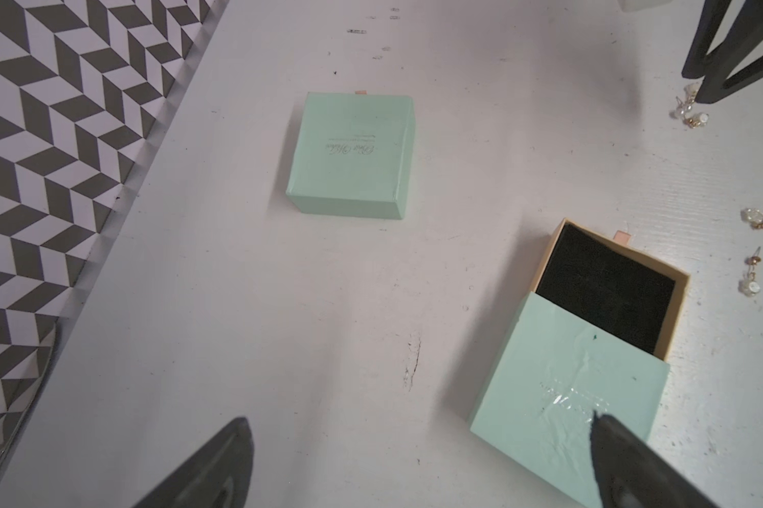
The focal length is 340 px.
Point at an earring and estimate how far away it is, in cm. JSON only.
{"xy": [749, 285], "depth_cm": 24.5}
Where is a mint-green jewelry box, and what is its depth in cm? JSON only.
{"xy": [350, 168], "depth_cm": 26.4}
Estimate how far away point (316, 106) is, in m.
0.285
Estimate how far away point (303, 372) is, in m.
0.258
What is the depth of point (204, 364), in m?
0.269
